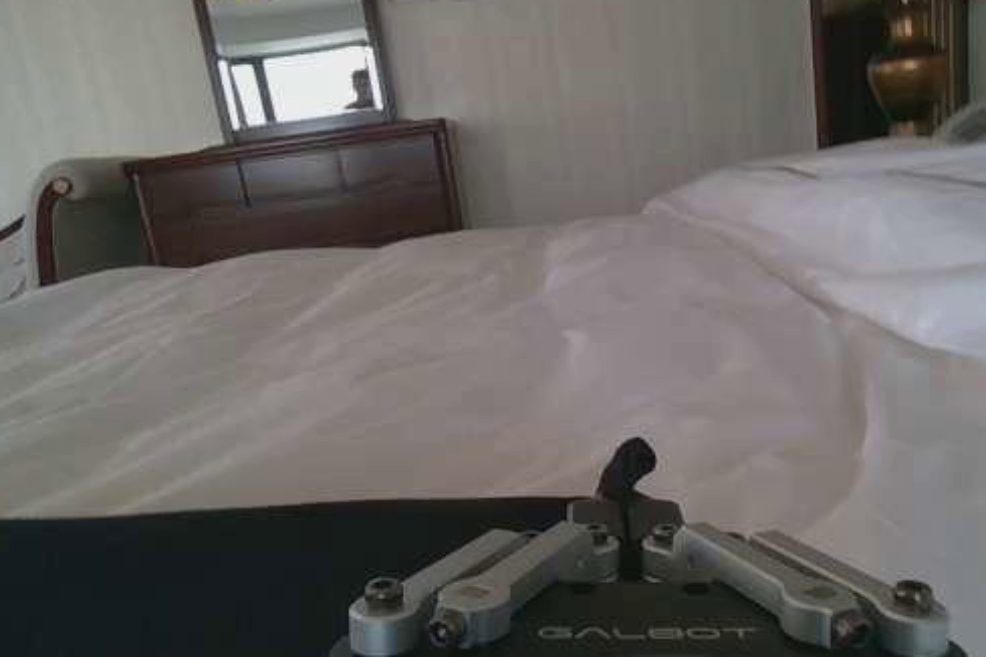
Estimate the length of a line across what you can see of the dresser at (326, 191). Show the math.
True size ≈ 113.7 cm
Opposite edges: (142, 217), (454, 174)
Size in the image = √((454 − 142)² + (217 − 174)²) = 315 px
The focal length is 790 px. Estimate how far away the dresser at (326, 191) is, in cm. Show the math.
Distance from the camera = focal length × true size ÷ size in the image = 790 × 113.7 ÷ 315 = 285.2 cm
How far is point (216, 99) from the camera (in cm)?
315.2
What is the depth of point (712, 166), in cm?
346.6
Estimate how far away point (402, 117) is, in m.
3.306
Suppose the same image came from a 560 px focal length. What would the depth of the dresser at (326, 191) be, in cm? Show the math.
Distance from the camera = focal length × true size ÷ size in the image = 560 × 113.7 ÷ 315 = 202.1 cm
